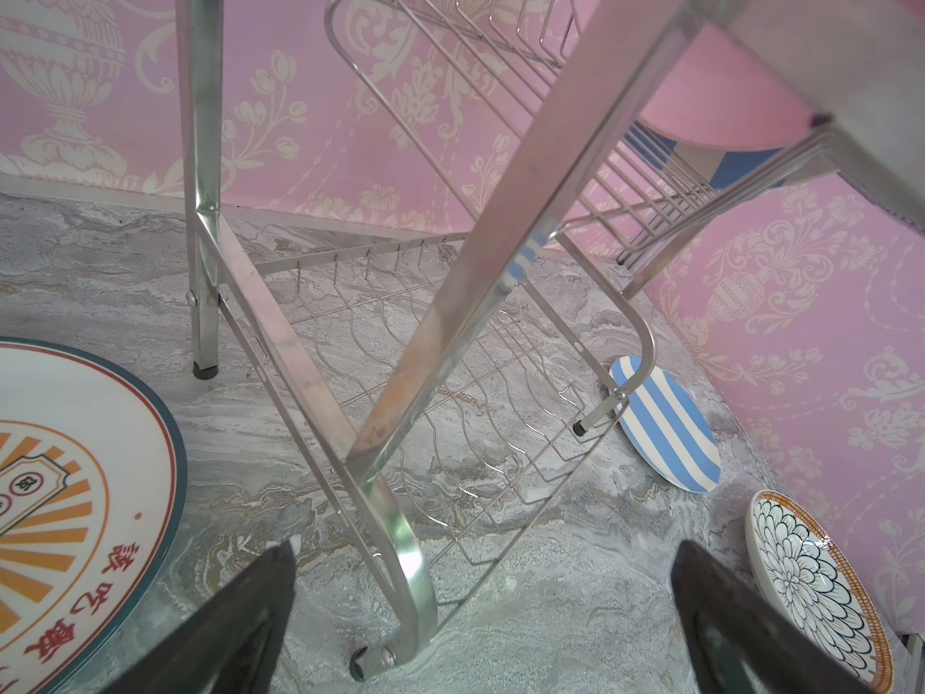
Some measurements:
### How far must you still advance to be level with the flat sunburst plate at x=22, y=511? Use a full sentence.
The approach-axis offset between the TCP and the flat sunburst plate at x=22, y=511 is 8.6 centimetres.

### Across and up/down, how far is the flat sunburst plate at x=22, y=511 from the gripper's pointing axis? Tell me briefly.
Move 24.9 centimetres left and 8.4 centimetres down.

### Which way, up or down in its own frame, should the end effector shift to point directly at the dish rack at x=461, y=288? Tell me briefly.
Go up.

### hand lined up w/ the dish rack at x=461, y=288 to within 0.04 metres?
no

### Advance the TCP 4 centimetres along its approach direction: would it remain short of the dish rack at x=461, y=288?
no

